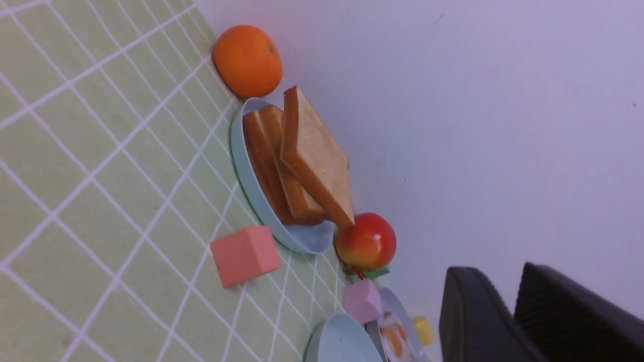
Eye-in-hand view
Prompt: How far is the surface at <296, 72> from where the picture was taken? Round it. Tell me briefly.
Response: The surface at <296, 72> sits 0.55 metres from the camera.

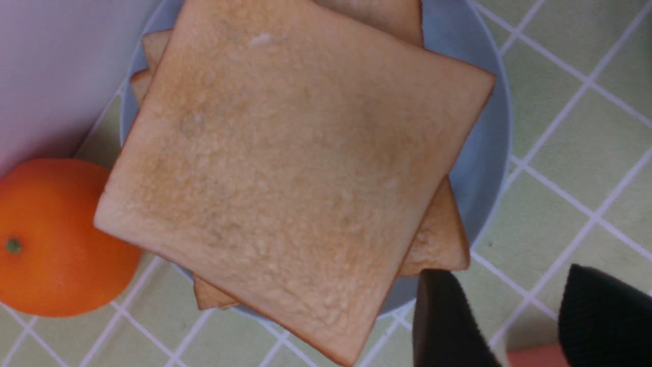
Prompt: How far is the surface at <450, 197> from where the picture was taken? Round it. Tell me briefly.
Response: The surface at <450, 197> sits 0.18 metres from the camera.

